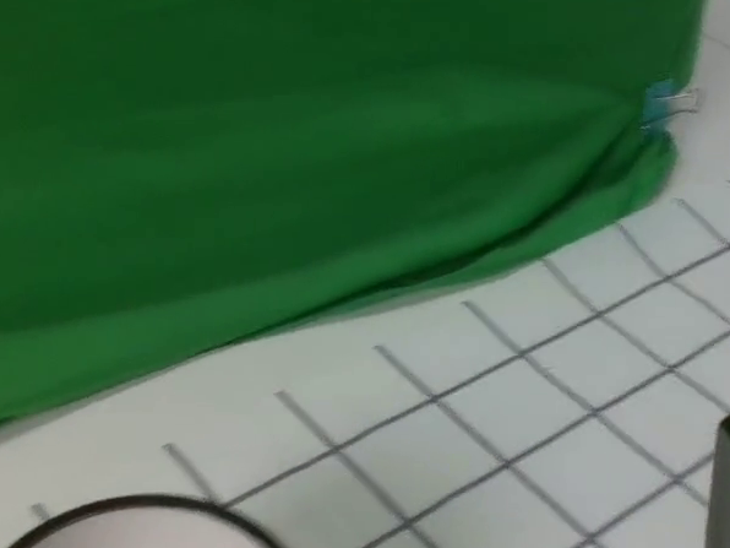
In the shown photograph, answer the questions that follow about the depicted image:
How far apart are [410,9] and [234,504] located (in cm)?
18.8

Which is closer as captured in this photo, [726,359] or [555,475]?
[555,475]

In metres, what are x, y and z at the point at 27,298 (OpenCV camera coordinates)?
(-0.111, 0.008, 0.376)

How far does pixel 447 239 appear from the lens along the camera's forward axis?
47.4 cm

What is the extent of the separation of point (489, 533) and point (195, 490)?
0.099 metres

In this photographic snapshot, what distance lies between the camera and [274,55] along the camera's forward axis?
38.4 cm

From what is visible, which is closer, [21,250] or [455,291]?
[21,250]

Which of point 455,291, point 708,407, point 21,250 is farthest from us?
point 455,291

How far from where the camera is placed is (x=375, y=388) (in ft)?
1.400

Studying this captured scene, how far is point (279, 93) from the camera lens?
15.50 inches

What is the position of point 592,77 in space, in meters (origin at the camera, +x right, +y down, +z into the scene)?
(0.103, -0.089, 0.493)

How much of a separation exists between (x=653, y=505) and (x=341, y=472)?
111 mm

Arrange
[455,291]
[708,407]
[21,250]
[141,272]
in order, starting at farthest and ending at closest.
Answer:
[455,291] > [708,407] > [141,272] > [21,250]

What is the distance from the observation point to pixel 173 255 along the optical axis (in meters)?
0.403

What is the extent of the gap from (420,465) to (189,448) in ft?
0.267

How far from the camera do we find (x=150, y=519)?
0.282 metres

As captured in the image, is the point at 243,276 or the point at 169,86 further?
the point at 243,276

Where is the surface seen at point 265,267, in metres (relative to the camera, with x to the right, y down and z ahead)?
(-0.039, -0.002, 0.432)

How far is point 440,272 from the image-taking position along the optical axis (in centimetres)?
47.9

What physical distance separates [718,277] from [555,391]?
0.125 metres

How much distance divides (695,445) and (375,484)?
4.94 inches

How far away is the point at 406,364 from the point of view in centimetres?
44.0

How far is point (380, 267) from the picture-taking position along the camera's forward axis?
461 mm
